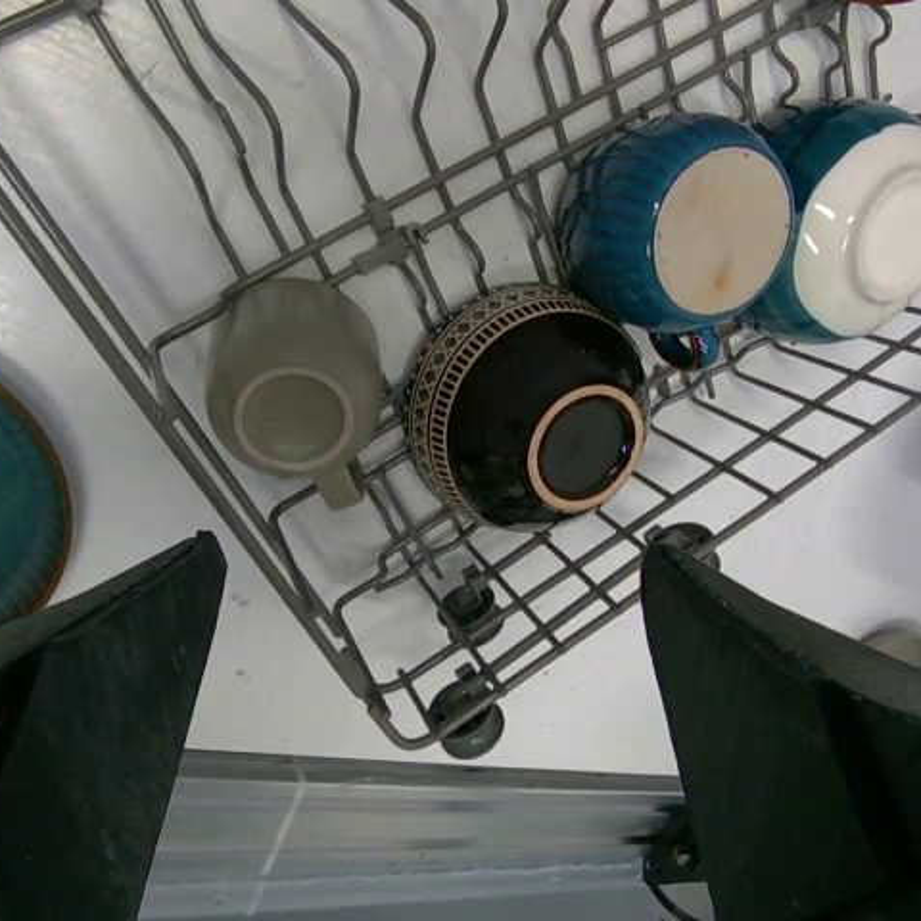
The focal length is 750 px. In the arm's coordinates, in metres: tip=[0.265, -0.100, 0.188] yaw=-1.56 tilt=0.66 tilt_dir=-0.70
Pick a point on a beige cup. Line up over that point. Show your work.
Beige cup: pixel (294, 392)
Going straight down, the gripper lands at: (283, 392)
Error right in the image ≈ 0.004 m
Error up in the image ≈ 0.000 m
Image right, in the arm's axes = (cos(yaw), sin(yaw)) = (cos(-1.56), sin(-1.56)) = (0.011, -1.000)
Image up, in the arm's axes = (-sin(yaw), cos(yaw)) = (1.000, 0.011)
Move = error right * image right + error up * image up = 0.004 * (0.011, -1.000) + 0.000 * (1.000, 0.011) = (0.000, -0.004) m
Goal = tip + move = (0.265, -0.100) + (0.000, -0.004) = (0.265, -0.104) m
Length of the move = sqrt(0.000^2 + (-0.004)^2) = 0.004 m
Already lined up (within 0.02 m)? 0.004 < 0.02, so yes
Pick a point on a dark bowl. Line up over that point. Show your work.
Dark bowl: pixel (524, 421)
Going straight down, the gripper lands at: (283, 392)
Error right in the image ≈ 0.090 m
Error up in the image ≈ -0.022 m
Image right, in the arm's axes = (cos(yaw), sin(yaw)) = (cos(-1.56), sin(-1.56)) = (0.011, -1.000)
Image up, in the arm's axes = (-sin(yaw), cos(yaw)) = (1.000, 0.011)
Move = error right * image right + error up * image up = 0.090 * (0.011, -1.000) + (-0.022) * (1.000, 0.011) = (-0.021, -0.090) m
Goal = tip + move = (0.265, -0.100) + (-0.021, -0.090) = (0.244, -0.190) m
Length of the move = sqrt((-0.021)^2 + (-0.090)^2) = 0.092 m
Already lined up (within 0.02 m)? 0.092 >= 0.02, so no
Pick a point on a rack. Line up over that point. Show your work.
Rack: pixel (444, 212)
Going straight down, the gripper lands at: (283, 392)
Error right in the image ≈ 0.085 m
Error up in the image ≈ 0.050 m
Image right, in the arm's axes = (cos(yaw), sin(yaw)) = (cos(-1.56), sin(-1.56)) = (0.011, -1.000)
Image up, in the arm's axes = (-sin(yaw), cos(yaw)) = (1.000, 0.011)
Move = error right * image right + error up * image up = 0.085 * (0.011, -1.000) + 0.050 * (1.000, 0.011) = (0.051, -0.084) m
Goal = tip + move = (0.265, -0.100) + (0.051, -0.084) = (0.316, -0.184) m
Length of the move = sqrt(0.051^2 + (-0.084)^2) = 0.098 m
Already lined up (within 0.02 m)? 0.098 >= 0.02, so no
